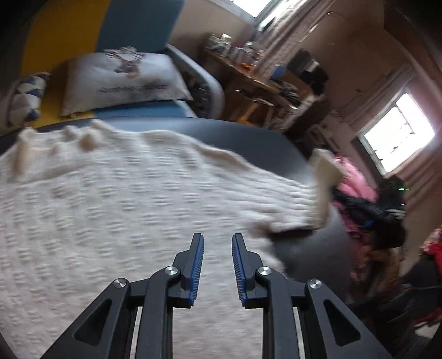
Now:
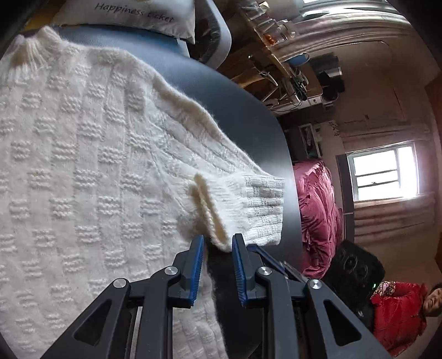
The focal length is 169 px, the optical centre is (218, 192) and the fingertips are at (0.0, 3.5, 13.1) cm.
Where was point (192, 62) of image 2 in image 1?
[205, 120]
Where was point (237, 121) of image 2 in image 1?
[256, 152]
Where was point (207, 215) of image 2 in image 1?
[264, 218]
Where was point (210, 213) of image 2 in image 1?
[266, 216]
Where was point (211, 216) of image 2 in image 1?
[268, 217]
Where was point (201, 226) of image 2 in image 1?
[262, 226]
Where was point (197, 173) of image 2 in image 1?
[247, 195]
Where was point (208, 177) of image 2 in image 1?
[254, 195]
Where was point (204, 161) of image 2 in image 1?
[247, 187]
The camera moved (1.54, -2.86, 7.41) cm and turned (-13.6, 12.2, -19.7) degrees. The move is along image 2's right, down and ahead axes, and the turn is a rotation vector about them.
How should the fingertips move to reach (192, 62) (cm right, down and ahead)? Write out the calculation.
In image 1: (205, 120)
Lens distortion: too large to triangulate
Depth: about 21.2 cm
Right of the camera: about -4.1 cm
Down from the camera: about -21.2 cm
Offset = (right, down, depth) - fingertips = (-4.1, -21.2, 21.2) - (0.0, 3.5, 13.1) = (-4.1, -24.7, 8.1) cm
Would closing now pinch that exact spot? no
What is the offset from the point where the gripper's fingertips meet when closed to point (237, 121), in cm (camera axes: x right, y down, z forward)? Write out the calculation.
In image 1: (256, 152)
Lens distortion: small
Without the rotation = (256, 152) rotated by (13.6, -12.2, 19.7) degrees = (240, 119)
Shift in x = 240 - 237 = 3 px, too small to triangulate
Depth: about 27.5 cm
Right of the camera: about 3.4 cm
Down from the camera: about -12.4 cm
Offset = (right, down, depth) - fingertips = (3.4, -12.4, 27.5) - (0.0, 3.5, 13.1) = (3.4, -15.9, 14.4) cm
Would closing now pinch that exact spot? no
